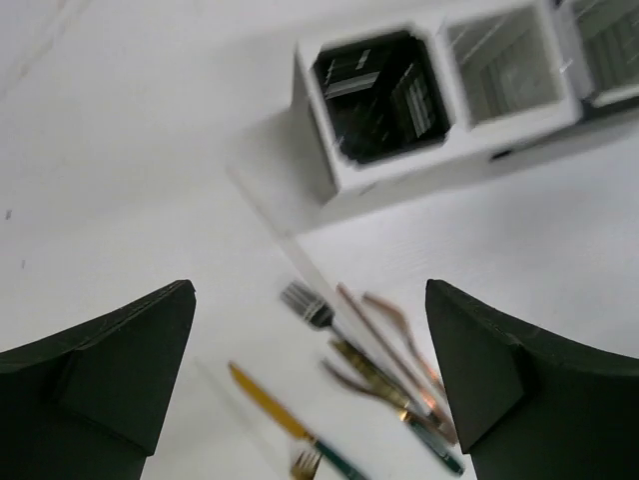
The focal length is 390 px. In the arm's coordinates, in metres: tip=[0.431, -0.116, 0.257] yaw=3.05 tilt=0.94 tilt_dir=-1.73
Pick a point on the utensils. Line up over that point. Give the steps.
Utensils: at (367, 366)
Spot straight below the gripper: (296, 272)
Offset right in the image ≈ 0.072 m
Offset up in the image ≈ -0.096 m
Image right, in the arm's axes = (cos(yaw), sin(yaw)) = (cos(3.05), sin(3.05)) = (-0.996, 0.091)
Image up, in the arm's axes = (-sin(yaw), cos(yaw)) = (-0.091, -0.996)
Move = offset right × image right + offset up × image up = 0.072 × (-0.996, 0.091) + (-0.096) × (-0.091, -0.996) = (-0.063, 0.102) m
Goal = tip + move = (0.431, -0.116) + (-0.063, 0.102) = (0.368, -0.014) m
Distance to move = √((-0.063)² + 0.102²) = 0.120 m
Lined up before moving (within 0.02 m)? 0.120 ≥ 0.02, so no
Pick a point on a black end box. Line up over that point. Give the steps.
Black end box: at (382, 95)
Spot straight below the gripper: (296, 272)
Offset right in the image ≈ 0.081 m
Offset up in the image ≈ 0.165 m
Image right, in the arm's axes = (cos(yaw), sin(yaw)) = (cos(3.05), sin(3.05)) = (-0.996, 0.091)
Image up, in the arm's axes = (-sin(yaw), cos(yaw)) = (-0.091, -0.996)
Move = offset right × image right + offset up × image up = 0.081 × (-0.996, 0.091) + 0.165 × (-0.091, -0.996) = (-0.096, -0.157) m
Goal = tip + move = (0.431, -0.116) + (-0.096, -0.157) = (0.335, -0.273) m
Distance to move = √((-0.096)² + (-0.157)²) = 0.184 m
Lined up before moving (within 0.02 m)? 0.184 ≥ 0.02, so no
